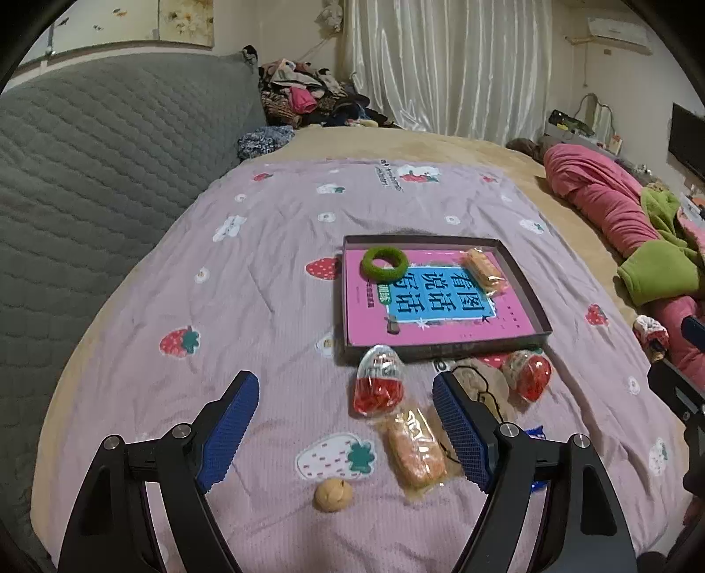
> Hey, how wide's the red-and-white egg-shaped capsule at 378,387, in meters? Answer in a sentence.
The red-and-white egg-shaped capsule at 378,387 has a width of 0.051 meters.
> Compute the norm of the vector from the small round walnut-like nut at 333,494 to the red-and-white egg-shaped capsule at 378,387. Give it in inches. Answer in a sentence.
The red-and-white egg-shaped capsule at 378,387 lies at a distance from the small round walnut-like nut at 333,494 of about 4.6 inches.
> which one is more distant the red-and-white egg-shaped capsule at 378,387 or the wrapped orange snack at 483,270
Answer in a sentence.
Of the red-and-white egg-shaped capsule at 378,387 and the wrapped orange snack at 483,270, the one farther from the camera is the wrapped orange snack.
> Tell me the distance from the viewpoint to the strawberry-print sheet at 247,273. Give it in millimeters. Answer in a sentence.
In this image, the depth of the strawberry-print sheet at 247,273 is roughly 437 millimeters.
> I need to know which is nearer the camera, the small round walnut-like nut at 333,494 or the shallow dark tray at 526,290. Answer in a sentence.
Of the two, the small round walnut-like nut at 333,494 and the shallow dark tray at 526,290, the one nearest the camera is the small round walnut-like nut.
